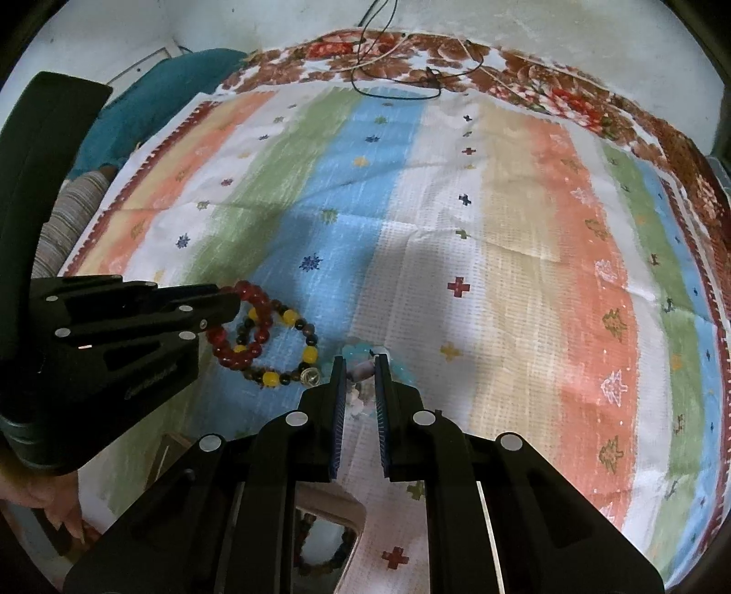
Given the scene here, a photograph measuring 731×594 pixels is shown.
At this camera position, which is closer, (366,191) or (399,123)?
(366,191)

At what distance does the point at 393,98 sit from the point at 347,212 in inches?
12.77

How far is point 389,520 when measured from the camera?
6.22 inches

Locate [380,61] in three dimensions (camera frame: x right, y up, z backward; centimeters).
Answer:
(4.0, 60.3, -52.5)

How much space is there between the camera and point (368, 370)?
133 millimetres

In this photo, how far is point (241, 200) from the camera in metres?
0.325

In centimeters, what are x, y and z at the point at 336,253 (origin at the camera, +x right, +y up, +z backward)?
(-2.8, 4.5, -27.3)

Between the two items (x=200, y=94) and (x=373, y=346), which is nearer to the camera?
(x=373, y=346)

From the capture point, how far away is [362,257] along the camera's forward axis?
0.266 m

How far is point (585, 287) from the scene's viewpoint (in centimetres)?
23.1

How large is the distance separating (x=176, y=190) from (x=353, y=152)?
0.966 feet

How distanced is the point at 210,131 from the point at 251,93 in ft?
0.596

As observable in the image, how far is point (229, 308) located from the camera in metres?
0.148

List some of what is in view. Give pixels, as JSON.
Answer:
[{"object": "pale grey-white bead bracelet", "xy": [360, 370]}, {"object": "pinkish tray", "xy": [329, 502]}]

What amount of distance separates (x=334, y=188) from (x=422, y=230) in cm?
12.1

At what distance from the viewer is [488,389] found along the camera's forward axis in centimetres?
19.9

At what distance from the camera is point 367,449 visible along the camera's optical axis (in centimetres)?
18.9

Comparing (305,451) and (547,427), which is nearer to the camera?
(305,451)
